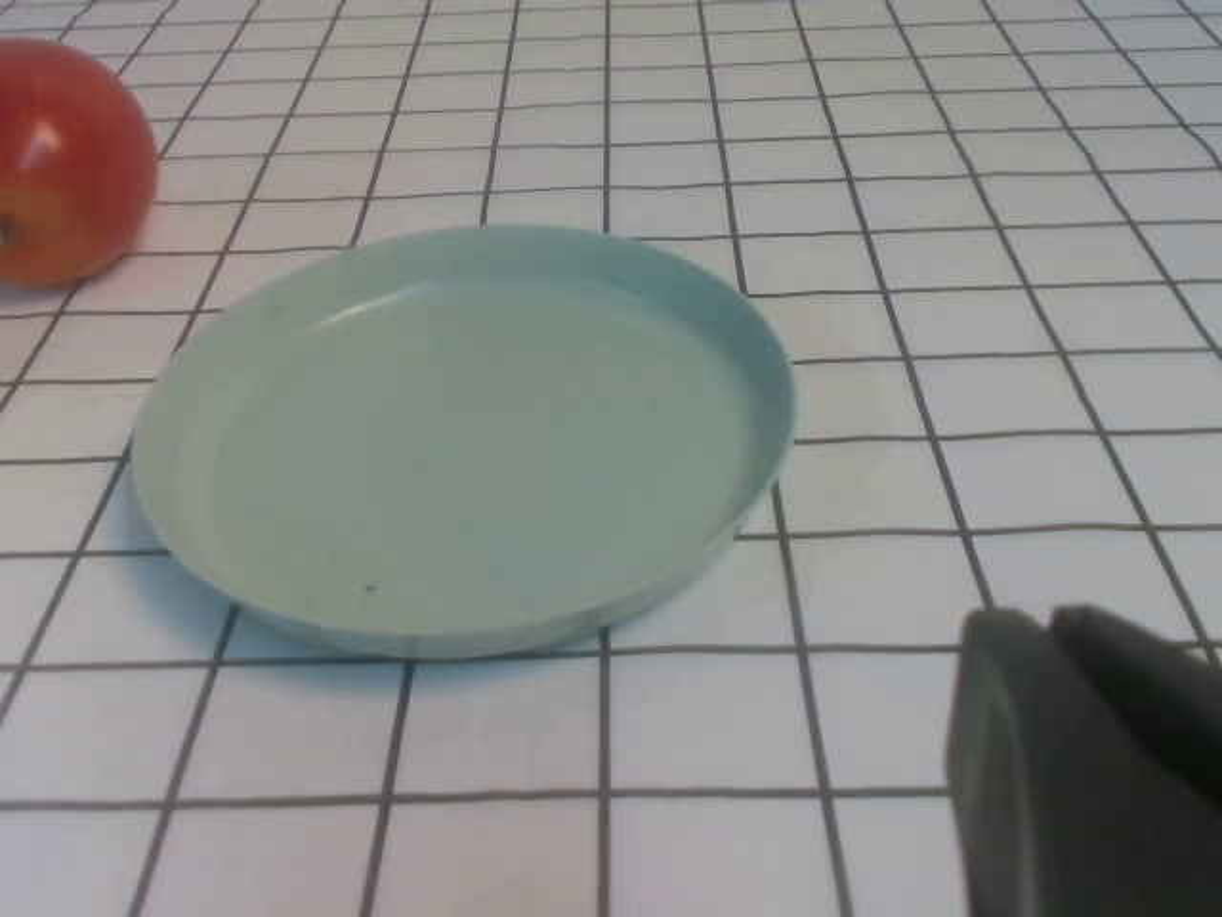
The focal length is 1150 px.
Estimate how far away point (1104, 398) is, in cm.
36.1
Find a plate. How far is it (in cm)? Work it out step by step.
Pixel: (451, 444)
Endpoints: (134, 470), (792, 415)
Size in the image = √((792 - 134)² + (470 - 415)²) = 660 px
Actual size ≈ 18.7 cm
Distance from the camera = focal length × actual size / size in the image = 1150 × 18.7 / 660 = 32.6 cm
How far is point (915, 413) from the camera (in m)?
0.361
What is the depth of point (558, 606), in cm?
29.9
